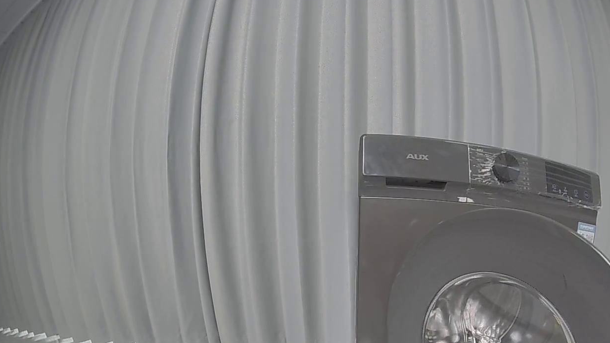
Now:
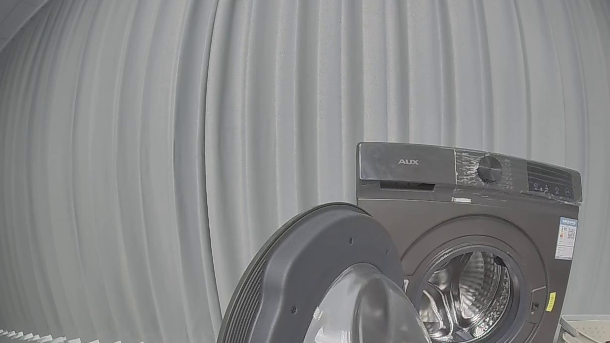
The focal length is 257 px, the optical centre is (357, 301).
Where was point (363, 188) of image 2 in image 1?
[366, 185]
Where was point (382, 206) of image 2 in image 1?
[386, 206]
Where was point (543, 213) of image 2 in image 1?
[561, 217]
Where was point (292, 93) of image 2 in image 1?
[292, 85]
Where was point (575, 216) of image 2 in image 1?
[593, 220]
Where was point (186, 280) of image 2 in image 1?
[179, 280]
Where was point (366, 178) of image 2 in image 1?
[371, 174]
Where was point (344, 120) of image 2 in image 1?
[347, 114]
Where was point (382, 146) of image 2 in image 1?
[389, 139]
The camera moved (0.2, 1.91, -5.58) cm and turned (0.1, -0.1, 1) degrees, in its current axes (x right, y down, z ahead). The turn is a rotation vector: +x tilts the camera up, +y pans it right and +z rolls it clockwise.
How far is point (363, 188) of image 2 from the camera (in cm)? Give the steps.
Same point in image 1: (366, 185)
Lens distortion: small
Corrected for the turn = (366, 185) rotated by (-0.1, 0.1, -1) degrees = (364, 185)
Shift in y = 185 − 188 = -3 px, too small to triangulate
Depth ≈ 53.2 cm
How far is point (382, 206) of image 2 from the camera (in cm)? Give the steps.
Same point in image 1: (386, 206)
Lens distortion: small
Corrected for the turn = (386, 206) rotated by (-0.1, 0.1, -1) degrees = (385, 206)
Shift in x = 385 − 382 = 3 px, too small to triangulate
Depth ≈ 54.4 cm
